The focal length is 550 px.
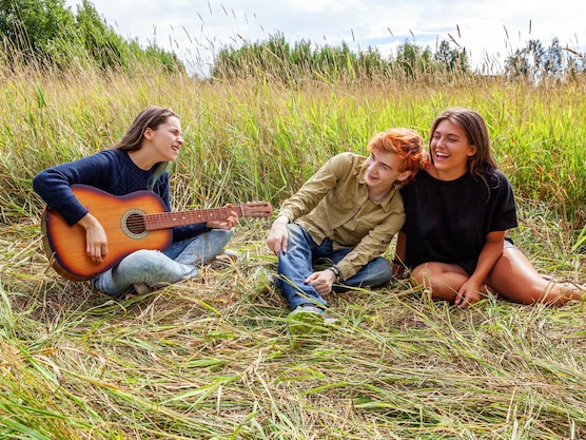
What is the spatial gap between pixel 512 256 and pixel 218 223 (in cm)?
151

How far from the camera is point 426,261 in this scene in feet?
9.26

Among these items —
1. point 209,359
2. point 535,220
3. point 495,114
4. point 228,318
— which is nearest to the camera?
point 209,359

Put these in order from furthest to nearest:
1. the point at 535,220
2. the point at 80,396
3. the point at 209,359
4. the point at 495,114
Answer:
1. the point at 495,114
2. the point at 535,220
3. the point at 209,359
4. the point at 80,396

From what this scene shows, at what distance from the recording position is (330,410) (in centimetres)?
175

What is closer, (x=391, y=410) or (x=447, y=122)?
(x=391, y=410)

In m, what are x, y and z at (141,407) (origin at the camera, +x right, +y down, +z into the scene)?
(-0.46, 0.57, 1.68)

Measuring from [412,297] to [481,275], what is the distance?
34 centimetres

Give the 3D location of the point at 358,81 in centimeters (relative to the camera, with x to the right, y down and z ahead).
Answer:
(55, -115, 456)

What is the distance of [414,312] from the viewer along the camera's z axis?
251 cm

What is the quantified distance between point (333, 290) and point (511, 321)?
0.84 meters

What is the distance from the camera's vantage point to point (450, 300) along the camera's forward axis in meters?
2.66

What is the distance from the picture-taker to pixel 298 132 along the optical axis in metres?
4.02

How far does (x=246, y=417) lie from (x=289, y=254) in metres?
1.04

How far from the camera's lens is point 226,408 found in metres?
1.75

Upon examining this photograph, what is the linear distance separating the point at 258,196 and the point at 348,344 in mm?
1971

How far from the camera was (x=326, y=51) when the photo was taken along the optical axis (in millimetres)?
5668

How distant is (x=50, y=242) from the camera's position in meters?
2.43

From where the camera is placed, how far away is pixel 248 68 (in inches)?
168

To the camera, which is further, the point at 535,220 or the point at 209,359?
the point at 535,220

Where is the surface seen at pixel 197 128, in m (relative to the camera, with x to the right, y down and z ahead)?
(-0.72, -0.69, 4.12)

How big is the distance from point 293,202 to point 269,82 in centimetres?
187
